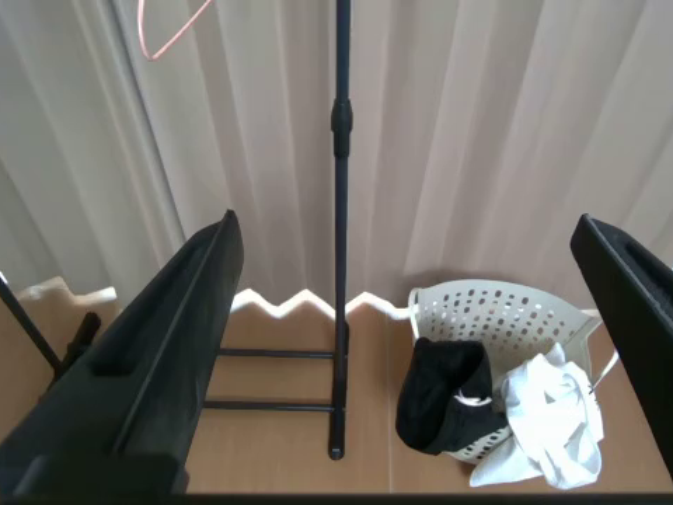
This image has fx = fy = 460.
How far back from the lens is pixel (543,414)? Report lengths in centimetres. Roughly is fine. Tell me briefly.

Estimated at 84 centimeters.

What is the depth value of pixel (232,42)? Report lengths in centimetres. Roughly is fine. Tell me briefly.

About 89 centimeters from the camera.

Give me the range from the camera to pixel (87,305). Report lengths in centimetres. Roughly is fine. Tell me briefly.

It's about 147 centimeters away.

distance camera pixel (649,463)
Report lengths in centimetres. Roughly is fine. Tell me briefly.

112 centimeters, roughly.

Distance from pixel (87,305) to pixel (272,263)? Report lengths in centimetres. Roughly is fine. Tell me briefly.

Around 62 centimeters.

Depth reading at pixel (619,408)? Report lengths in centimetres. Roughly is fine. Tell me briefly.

Approximately 121 centimeters.

